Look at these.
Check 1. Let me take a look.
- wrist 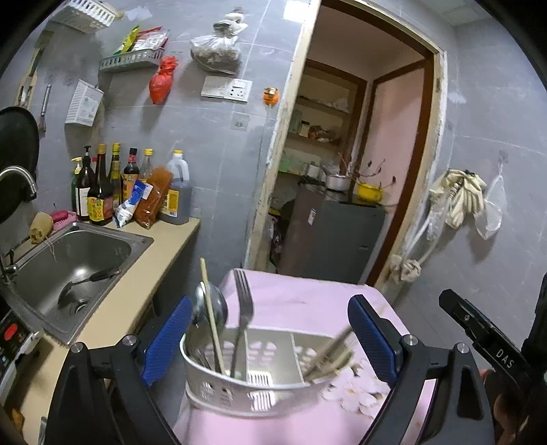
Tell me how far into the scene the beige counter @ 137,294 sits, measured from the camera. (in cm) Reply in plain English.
Along the camera's viewing axis, the beige counter @ 137,294 is 35.2cm out.
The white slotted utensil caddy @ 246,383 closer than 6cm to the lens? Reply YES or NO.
NO
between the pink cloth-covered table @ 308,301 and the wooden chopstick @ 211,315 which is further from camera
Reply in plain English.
Of the pink cloth-covered table @ 308,301 and the wooden chopstick @ 211,315, the one sitting further away is the pink cloth-covered table.
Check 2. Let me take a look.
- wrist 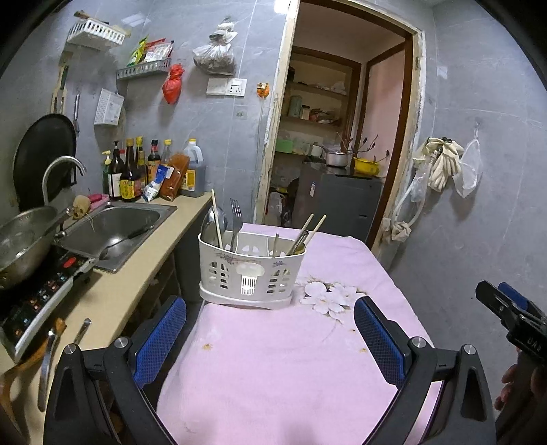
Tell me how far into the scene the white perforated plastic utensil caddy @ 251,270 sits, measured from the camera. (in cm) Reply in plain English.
Seen from the camera, the white perforated plastic utensil caddy @ 251,270 lies at a depth of 34.5cm.
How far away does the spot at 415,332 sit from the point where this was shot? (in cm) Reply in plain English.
The camera depth at the spot at 415,332 is 35.7cm.
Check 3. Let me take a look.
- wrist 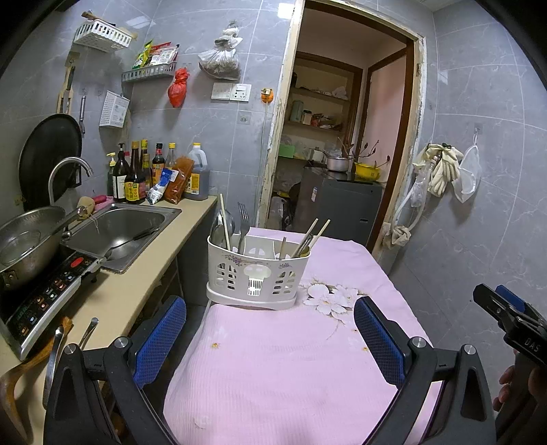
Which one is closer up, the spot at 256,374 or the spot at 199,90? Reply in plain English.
In the depth comparison of the spot at 256,374 and the spot at 199,90, the closer one is the spot at 256,374.
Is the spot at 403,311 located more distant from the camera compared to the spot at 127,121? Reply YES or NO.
NO
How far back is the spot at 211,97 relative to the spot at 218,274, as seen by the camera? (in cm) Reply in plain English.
The distance from the camera to the spot at 211,97 exceeds that to the spot at 218,274 by 38.7cm.
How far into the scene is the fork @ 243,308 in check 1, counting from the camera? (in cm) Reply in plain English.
Measured from the camera, the fork @ 243,308 in check 1 is 21.6cm away.
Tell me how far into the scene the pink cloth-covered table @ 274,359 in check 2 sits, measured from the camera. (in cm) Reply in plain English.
The photo places the pink cloth-covered table @ 274,359 in check 2 at a depth of 29.4cm.
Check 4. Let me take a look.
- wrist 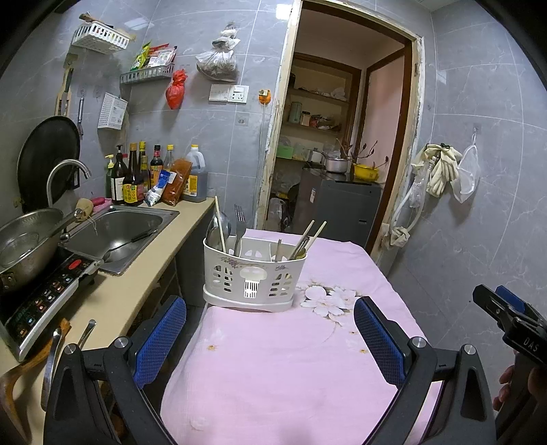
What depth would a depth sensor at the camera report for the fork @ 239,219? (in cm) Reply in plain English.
The camera depth at the fork @ 239,219 is 39.7cm.
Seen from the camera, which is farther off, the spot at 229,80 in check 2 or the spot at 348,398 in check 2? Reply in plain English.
Of the spot at 229,80 in check 2 and the spot at 348,398 in check 2, the more distant from the viewpoint is the spot at 229,80 in check 2.
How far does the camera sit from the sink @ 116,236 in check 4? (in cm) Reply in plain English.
The sink @ 116,236 in check 4 lies at roughly 70.8cm from the camera.
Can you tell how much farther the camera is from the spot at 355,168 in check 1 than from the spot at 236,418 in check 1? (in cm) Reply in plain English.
With the spot at 236,418 in check 1 set to zero depth, the spot at 355,168 in check 1 sits at 160.8cm.
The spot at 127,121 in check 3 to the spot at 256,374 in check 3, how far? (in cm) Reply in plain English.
Going straight from the spot at 127,121 in check 3 to the spot at 256,374 in check 3 covers 113.8cm.
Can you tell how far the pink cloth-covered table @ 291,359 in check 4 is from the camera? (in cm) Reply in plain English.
The pink cloth-covered table @ 291,359 in check 4 is at a depth of 30.6cm.
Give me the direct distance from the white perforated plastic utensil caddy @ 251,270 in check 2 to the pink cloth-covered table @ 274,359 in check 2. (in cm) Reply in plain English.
A string stretched from the white perforated plastic utensil caddy @ 251,270 in check 2 to the pink cloth-covered table @ 274,359 in check 2 would measure 15.1cm.
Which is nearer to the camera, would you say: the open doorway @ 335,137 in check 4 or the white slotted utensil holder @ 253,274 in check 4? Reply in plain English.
Of the two, the open doorway @ 335,137 in check 4 and the white slotted utensil holder @ 253,274 in check 4, the one nearest the camera is the white slotted utensil holder.
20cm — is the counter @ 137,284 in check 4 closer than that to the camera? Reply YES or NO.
NO
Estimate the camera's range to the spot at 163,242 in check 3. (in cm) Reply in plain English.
The z-distance from the camera to the spot at 163,242 in check 3 is 54.5cm.
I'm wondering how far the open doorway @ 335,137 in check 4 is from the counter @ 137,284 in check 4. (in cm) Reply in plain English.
The counter @ 137,284 in check 4 and the open doorway @ 335,137 in check 4 are 228.7cm apart.
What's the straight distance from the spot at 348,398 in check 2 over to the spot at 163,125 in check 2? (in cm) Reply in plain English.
The distance from the spot at 348,398 in check 2 to the spot at 163,125 in check 2 is 112.9cm.
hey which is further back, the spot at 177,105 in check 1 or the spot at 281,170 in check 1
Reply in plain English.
Comparing the spot at 177,105 in check 1 with the spot at 281,170 in check 1, the object at greater depth is the spot at 281,170 in check 1.
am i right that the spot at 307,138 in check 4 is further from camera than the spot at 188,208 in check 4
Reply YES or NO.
YES
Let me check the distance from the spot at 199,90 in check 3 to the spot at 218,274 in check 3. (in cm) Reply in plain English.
As the crow flies, the spot at 199,90 in check 3 to the spot at 218,274 in check 3 is 85.4cm.
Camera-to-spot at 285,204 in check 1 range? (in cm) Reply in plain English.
In camera coordinates, the spot at 285,204 in check 1 has a depth of 180.7cm.
